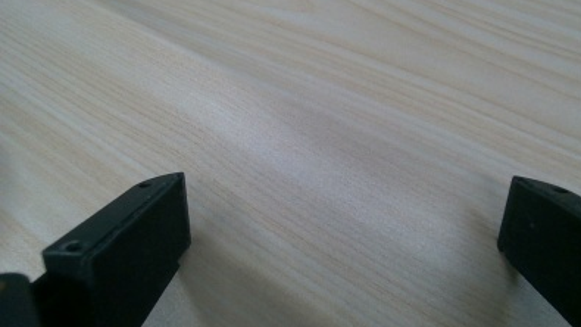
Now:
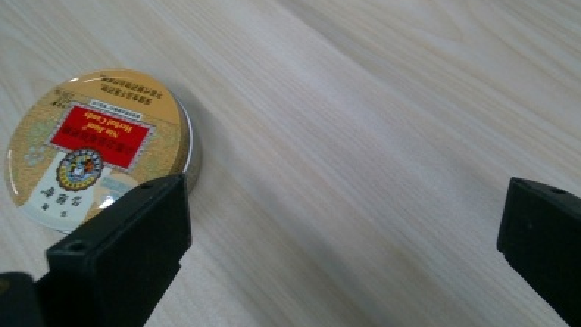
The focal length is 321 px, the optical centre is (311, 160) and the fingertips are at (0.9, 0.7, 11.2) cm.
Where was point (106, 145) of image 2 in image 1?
out of view
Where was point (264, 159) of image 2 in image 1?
[62, 183]
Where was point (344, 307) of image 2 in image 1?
out of view
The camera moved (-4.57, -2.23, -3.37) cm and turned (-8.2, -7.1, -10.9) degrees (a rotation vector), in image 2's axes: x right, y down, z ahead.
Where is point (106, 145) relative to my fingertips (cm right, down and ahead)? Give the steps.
In image 1: out of view, so can't triangulate
Depth by eye ~ 12.5 cm
Right of the camera = (x - centre x) * depth / focal length = (106 - 311) * 12.5 / 321 = -8.0 cm
Down from the camera = (y - centre y) * depth / focal length = (145 - 160) * 12.5 / 321 = -0.6 cm
From the fingertips = (right, down, depth) - fingertips = (-8.0, -0.6, 12.5) - (0.9, 0.7, 11.2) = (-8.9, -1.3, 1.3) cm
Between the fingers? no
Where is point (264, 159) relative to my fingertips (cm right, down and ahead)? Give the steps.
In image 1: (62, 183)
Lens distortion: small
Corrected for the turn = (62, 183) rotated by (8.2, 7.1, 10.9) degrees = (123, 97)
Parallax in x = 123 - 264 = -141 px
Pixels from centre = 123 - 311 = -188 px
Depth = (focal length * move right - pixels from centre * move ahead) / parallax = (321 * (-4.57) - (-188) * (-3.37)) / (-141) = (-1466.97 - 633.56) / (-141) = -2100.53 / (-141) = 14.9 cm
Right of the camera = (x - centre x) * depth / focal length = (264 - 311) * 14.9 / 321 = -2.2 cm
Down from the camera = (y - centre y) * depth / focal length = (159 - 160) * 14.9 / 321 = 0.0 cm
From the fingertips = (right, down, depth) - fingertips = (-2.2, 0.0, 14.9) - (0.9, 0.7, 11.2) = (-3.1, -0.7, 3.7) cm
Between the fingers? no
